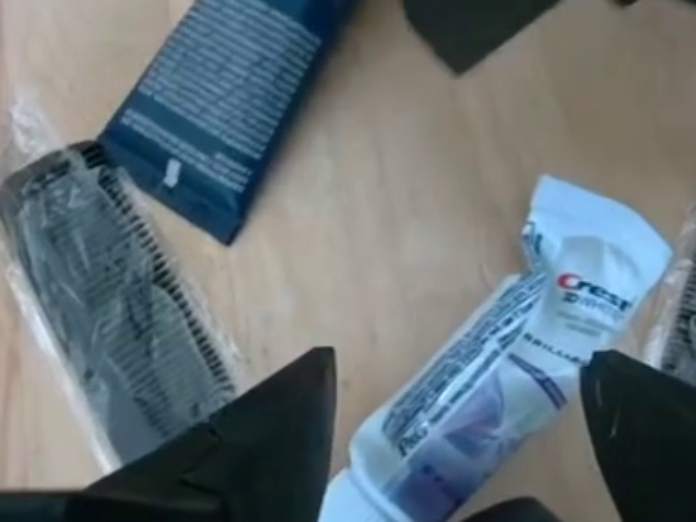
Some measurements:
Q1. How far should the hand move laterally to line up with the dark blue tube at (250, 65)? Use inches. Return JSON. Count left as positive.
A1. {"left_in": 1.8}

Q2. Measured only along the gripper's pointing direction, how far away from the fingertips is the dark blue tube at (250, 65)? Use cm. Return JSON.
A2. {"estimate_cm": 5.0}

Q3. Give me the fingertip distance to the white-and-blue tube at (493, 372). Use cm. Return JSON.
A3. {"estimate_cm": 0.9}

